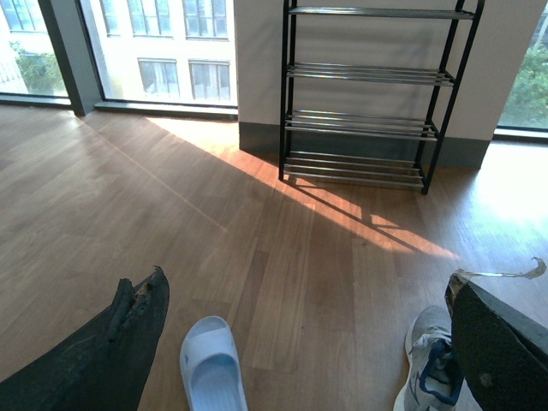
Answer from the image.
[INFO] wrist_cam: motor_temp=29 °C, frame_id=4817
How much is the distance from the pale slide sandal at pixel (210,369) to pixel (38,128) (cm)? Format: JSON
Answer: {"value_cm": 148.1}
The pale slide sandal at pixel (210,369) — depth (cm)? Format: JSON
Answer: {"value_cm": 57.0}
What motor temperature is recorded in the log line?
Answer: The recorded motor temperature is 29 °C.
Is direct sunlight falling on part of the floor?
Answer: Yes, it is.
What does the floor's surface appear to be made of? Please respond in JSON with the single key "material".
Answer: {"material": "wood"}
what is distance of pixel (146,201) to the camera
I need it in cm. Format: JSON
Answer: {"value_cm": 102.9}
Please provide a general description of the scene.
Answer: The photo shows an indoor room with large windows, through which a pale building and some greenery are visible. A dark rack with several empty shelves stands against the wall, while a light slide sandal and a sneaker rest on the floor in the foreground. The dark fingers of a gripper enter the view from both lower corners.
